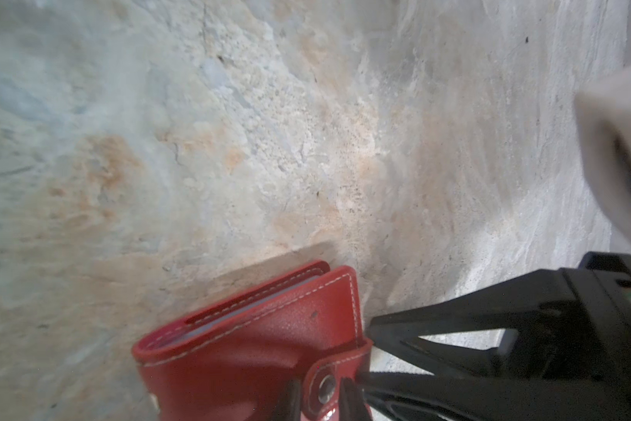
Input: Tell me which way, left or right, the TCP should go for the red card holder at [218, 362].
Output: left
